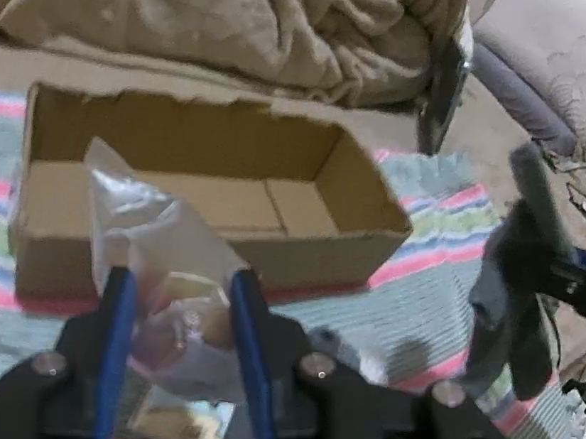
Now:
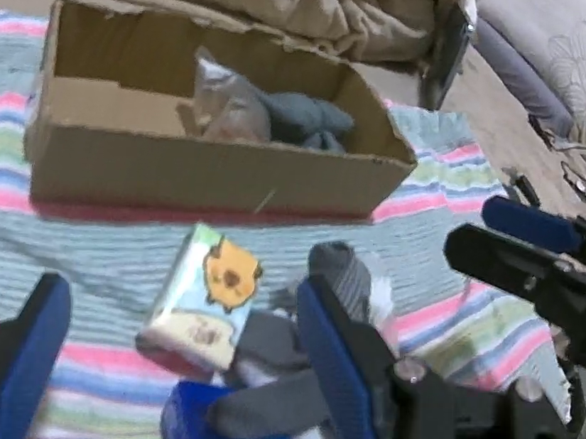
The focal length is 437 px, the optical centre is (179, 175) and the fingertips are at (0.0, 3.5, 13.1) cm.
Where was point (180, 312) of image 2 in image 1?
[165, 410]
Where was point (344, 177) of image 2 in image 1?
[336, 253]
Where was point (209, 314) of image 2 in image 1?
[194, 410]
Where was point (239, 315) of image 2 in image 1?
[225, 410]
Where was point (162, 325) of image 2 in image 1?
[147, 424]
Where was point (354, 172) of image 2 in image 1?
[346, 249]
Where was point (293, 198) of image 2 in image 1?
[283, 277]
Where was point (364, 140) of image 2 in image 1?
[357, 210]
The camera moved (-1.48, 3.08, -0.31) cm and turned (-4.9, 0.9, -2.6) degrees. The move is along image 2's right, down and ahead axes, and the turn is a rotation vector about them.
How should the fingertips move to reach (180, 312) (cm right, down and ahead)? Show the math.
Match in image 1: (165, 410)
Lens distortion: too large to triangulate
Depth by eye ≈ 19.8 cm
Right of the camera ≈ 0.1 cm
Down from the camera ≈ 6.4 cm
From the fingertips = (right, down, depth) - fingertips = (0.1, 6.4, 19.8) - (0.0, 3.5, 13.1) = (0.1, 2.9, 6.7) cm
Would closing now pinch that exact spot? no
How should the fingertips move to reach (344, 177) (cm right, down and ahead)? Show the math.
Match in image 1: (336, 253)
Lens distortion: too large to triangulate
Depth by eye ≈ 26.8 cm
Right of the camera ≈ 10.7 cm
Down from the camera ≈ 0.1 cm
From the fingertips = (right, down, depth) - fingertips = (10.7, 0.1, 26.8) - (0.0, 3.5, 13.1) = (10.7, -3.4, 13.7) cm
Would closing now pinch that exact spot? no
